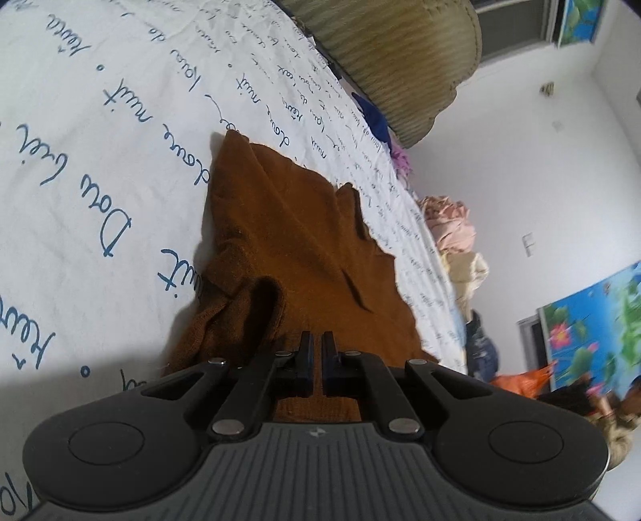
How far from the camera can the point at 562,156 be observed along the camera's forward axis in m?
1.736

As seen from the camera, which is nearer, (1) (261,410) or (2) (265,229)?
(1) (261,410)

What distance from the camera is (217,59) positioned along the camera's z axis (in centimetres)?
21.1

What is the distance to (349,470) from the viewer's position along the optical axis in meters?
0.047

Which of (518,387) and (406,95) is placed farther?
(406,95)

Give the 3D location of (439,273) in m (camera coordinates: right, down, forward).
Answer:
(0.358, 0.019, 0.832)

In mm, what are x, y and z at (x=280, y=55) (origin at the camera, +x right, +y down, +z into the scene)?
(-52, -305, 354)

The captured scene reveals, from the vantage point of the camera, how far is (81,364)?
85 mm

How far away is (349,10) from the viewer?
84.4 cm

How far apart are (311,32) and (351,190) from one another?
100.3 cm

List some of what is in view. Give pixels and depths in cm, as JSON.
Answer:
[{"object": "olive padded headboard", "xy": [401, 60], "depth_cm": 121.1}, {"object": "brown knitted sweater", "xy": [289, 225], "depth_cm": 22.6}, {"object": "white bed cover", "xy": [100, 120], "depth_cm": 11.1}]

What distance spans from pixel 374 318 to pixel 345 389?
248 mm

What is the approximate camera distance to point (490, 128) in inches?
79.28

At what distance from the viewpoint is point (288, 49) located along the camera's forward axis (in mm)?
393

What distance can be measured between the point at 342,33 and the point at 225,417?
1354 mm

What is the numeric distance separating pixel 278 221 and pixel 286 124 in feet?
0.500

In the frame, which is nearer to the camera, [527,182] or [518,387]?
[518,387]

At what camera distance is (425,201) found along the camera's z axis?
1386mm
